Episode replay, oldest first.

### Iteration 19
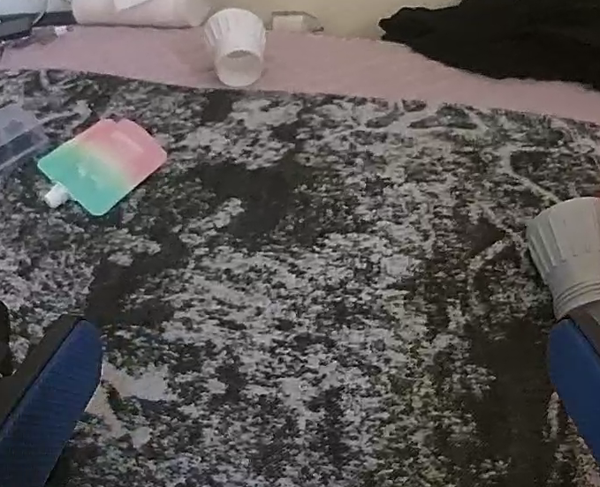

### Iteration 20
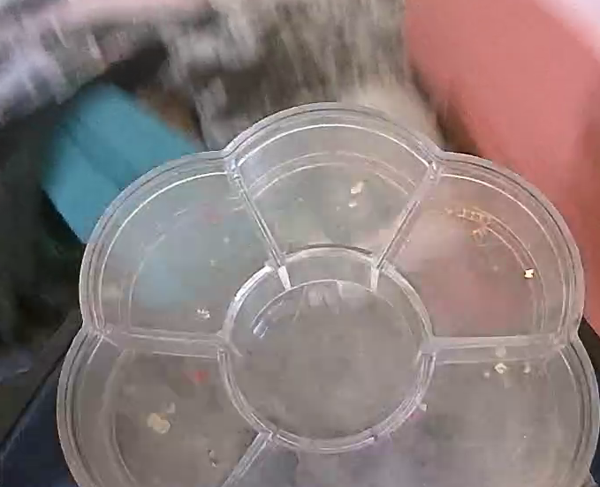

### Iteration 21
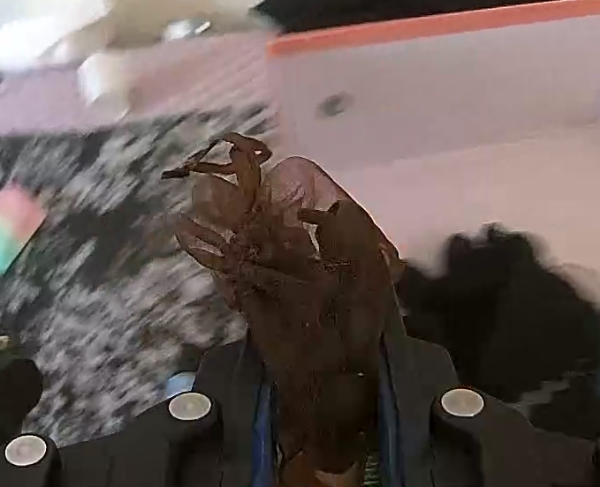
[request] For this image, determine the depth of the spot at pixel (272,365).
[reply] approximately 99 mm
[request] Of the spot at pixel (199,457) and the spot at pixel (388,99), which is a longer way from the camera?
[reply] the spot at pixel (388,99)
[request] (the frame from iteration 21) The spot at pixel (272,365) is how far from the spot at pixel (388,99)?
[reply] approximately 293 mm
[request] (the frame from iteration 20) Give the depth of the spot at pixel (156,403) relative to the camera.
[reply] approximately 90 mm
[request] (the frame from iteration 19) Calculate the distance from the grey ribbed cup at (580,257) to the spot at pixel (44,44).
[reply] approximately 572 mm
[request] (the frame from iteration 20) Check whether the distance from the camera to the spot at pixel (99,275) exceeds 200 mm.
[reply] no
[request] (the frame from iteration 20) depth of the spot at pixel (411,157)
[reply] approximately 99 mm
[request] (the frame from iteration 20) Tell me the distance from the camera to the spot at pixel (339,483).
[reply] approximately 85 mm
